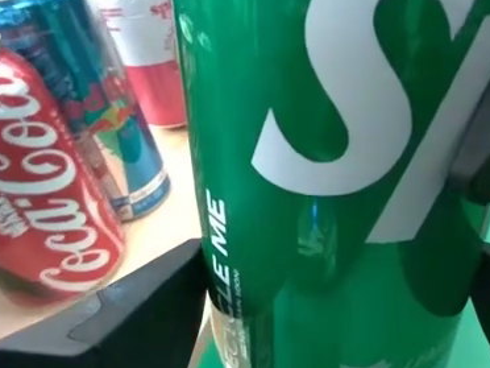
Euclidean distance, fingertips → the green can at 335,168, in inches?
Something like 1.9 inches.

